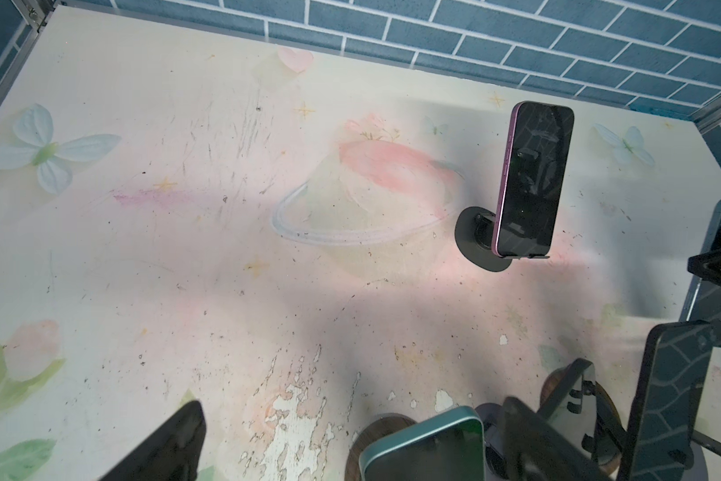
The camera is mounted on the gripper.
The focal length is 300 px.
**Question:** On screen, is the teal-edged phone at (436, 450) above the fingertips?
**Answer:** No.

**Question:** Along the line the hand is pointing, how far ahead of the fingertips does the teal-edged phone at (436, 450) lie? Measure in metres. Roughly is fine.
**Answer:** Close to 0.04 m.

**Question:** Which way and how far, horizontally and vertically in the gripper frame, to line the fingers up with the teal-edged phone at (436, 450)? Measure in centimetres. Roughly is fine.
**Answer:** It's 5 cm right and 8 cm down in the gripper's frame.

